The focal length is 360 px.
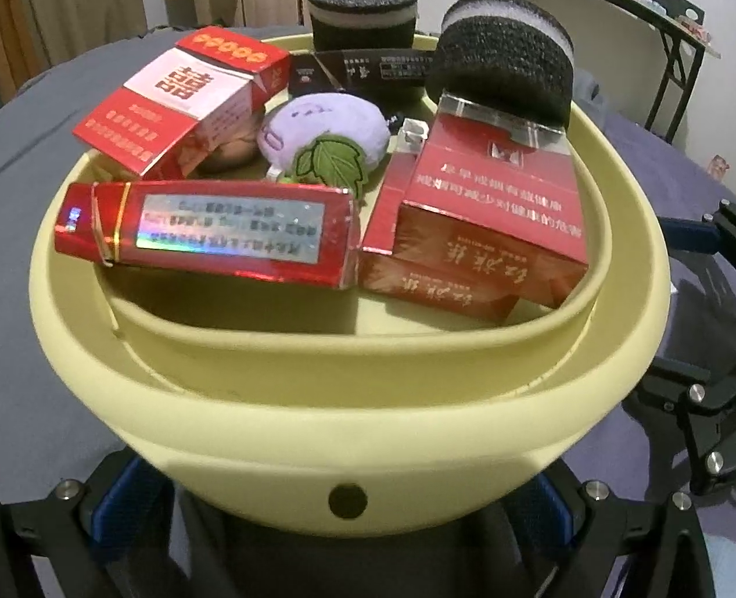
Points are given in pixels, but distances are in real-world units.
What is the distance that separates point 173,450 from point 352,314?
65 millimetres

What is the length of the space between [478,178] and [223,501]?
0.094 m

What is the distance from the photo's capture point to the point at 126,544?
0.053 metres

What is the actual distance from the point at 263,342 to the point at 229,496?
0.033 m

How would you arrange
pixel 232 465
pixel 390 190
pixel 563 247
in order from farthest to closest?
pixel 390 190, pixel 563 247, pixel 232 465

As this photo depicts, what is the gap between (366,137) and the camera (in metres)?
0.120

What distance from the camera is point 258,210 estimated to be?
69 millimetres

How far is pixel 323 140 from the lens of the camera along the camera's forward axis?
4.53 inches

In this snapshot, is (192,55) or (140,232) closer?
(140,232)

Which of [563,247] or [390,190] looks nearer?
[563,247]

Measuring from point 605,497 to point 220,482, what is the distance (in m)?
0.089

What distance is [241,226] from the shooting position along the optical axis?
69 mm

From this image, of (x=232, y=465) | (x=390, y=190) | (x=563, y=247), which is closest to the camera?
(x=232, y=465)

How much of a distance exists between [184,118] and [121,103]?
0.110 ft

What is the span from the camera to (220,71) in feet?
0.325

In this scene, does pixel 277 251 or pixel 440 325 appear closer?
pixel 277 251

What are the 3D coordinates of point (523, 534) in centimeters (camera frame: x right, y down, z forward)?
(4.2, 5.9, 7.2)

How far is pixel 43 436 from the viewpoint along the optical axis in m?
0.086

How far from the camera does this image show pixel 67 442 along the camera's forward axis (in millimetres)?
87

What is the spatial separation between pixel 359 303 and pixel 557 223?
63 millimetres

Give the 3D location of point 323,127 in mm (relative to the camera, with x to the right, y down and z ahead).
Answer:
(-14, -61, 116)

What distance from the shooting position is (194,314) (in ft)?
0.336

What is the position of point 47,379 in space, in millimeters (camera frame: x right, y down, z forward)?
(-128, 30, 99)
